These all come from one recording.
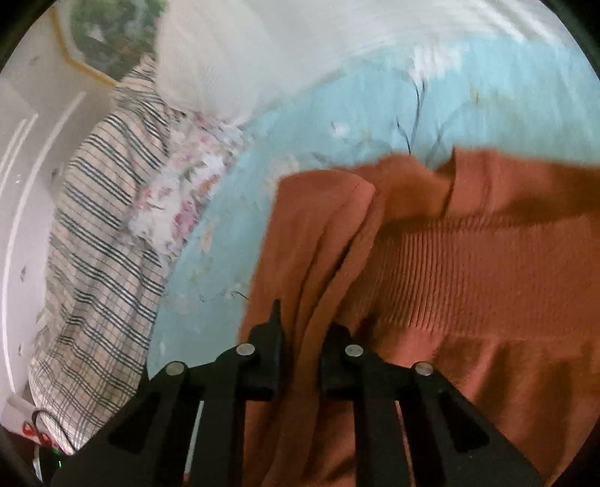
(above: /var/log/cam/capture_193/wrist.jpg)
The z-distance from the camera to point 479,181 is 3.7 inches.
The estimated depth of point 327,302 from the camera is 3.6 inches.
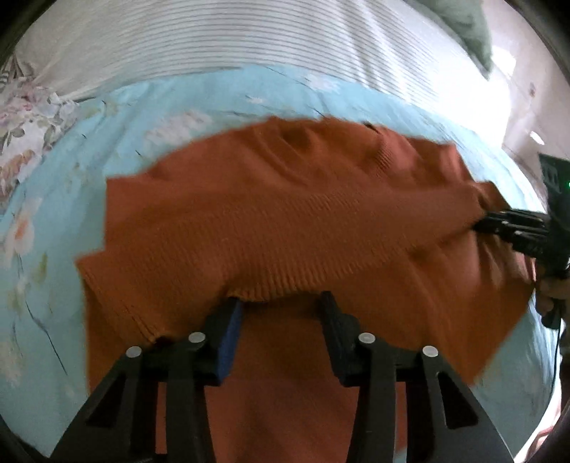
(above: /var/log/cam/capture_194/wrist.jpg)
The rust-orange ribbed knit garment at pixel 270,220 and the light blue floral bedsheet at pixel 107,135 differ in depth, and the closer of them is the rust-orange ribbed knit garment.
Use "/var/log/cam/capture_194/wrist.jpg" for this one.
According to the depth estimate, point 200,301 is 4.0 inches from the camera.
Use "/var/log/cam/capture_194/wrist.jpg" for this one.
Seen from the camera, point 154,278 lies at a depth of 3.9 inches.
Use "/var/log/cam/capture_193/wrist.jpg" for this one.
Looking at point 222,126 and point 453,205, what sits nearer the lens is point 453,205.
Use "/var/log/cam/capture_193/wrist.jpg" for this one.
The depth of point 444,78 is 5.2 inches.
